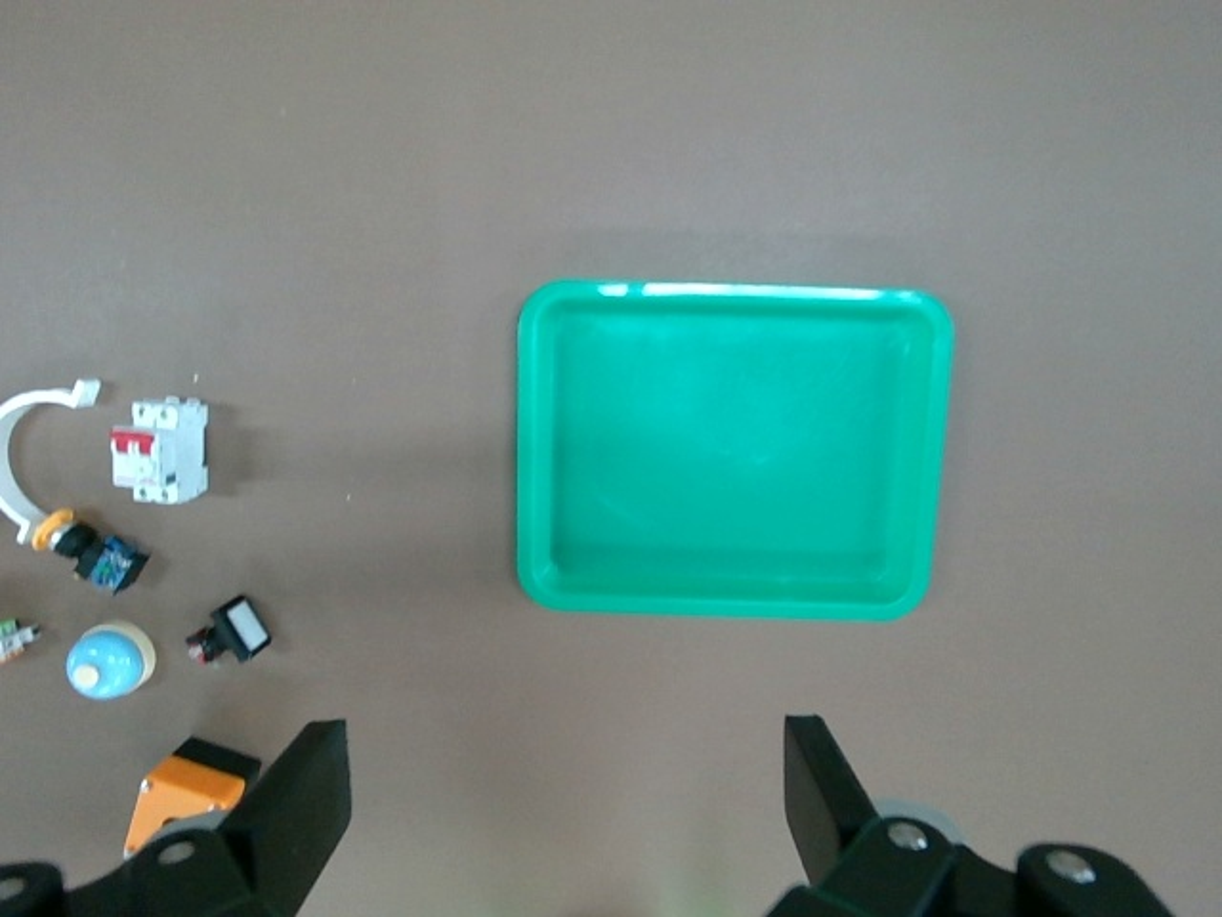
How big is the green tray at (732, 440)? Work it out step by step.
Real size ≈ 33.3 cm
Edge pixels: (518, 442), (939, 457)
Size in pixels = sqrt((939 - 518)^2 + (457 - 442)^2) = 421 px
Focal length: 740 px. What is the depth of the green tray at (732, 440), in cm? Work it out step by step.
Distance = focal length * real size / size in pixels = 740 * 33.3 / 421 = 58.5 cm
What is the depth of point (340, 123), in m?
0.572
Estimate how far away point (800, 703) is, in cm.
64.2
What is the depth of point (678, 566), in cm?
62.5
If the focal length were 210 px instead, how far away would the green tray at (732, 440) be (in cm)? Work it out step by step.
Distance = focal length * real size / size in pixels = 210 * 33.3 / 421 = 16.6 cm
